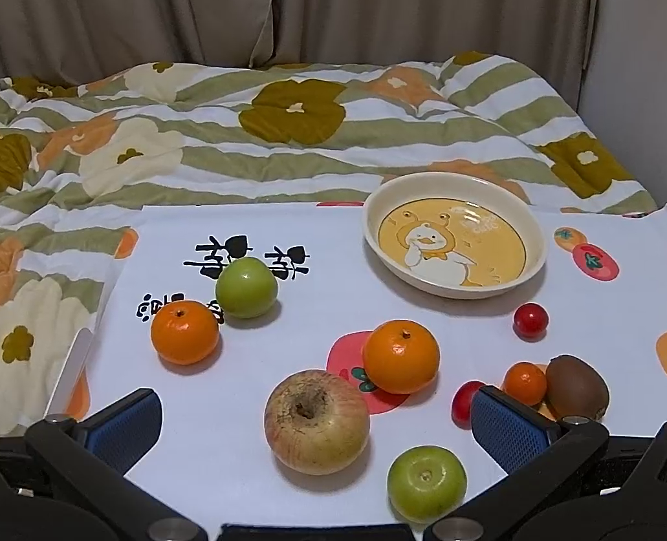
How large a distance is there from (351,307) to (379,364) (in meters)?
0.098

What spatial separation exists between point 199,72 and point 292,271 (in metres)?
1.029

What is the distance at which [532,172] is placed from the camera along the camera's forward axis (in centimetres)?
92.8

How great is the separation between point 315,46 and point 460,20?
47.7 centimetres

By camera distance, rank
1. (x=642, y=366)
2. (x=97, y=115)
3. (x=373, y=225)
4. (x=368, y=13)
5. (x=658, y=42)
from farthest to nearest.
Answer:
(x=368, y=13) → (x=97, y=115) → (x=658, y=42) → (x=373, y=225) → (x=642, y=366)

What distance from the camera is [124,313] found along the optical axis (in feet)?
1.448

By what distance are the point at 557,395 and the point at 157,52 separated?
147.8 cm

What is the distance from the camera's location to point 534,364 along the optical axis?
1.216ft

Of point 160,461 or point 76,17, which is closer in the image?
point 160,461

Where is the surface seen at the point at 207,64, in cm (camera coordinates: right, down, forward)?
(-38.7, -64.5, 137.0)

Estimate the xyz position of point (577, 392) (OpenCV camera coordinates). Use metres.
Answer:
(0.197, 0.096, 0.344)

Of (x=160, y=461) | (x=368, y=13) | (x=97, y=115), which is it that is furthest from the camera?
(x=368, y=13)

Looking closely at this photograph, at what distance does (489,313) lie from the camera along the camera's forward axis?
447 millimetres

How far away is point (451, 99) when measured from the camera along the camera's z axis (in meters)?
1.260

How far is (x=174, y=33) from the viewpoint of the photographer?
1.349m

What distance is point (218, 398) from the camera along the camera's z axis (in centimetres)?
37.7

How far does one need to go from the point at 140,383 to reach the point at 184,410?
51mm

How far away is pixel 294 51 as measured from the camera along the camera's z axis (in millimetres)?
1374

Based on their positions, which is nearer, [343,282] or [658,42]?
[343,282]

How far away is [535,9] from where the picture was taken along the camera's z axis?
1324 mm

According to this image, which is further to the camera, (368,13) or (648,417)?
(368,13)

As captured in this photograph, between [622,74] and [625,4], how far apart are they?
0.222m

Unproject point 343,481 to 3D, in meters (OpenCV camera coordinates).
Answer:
(0.008, 0.152, 0.326)
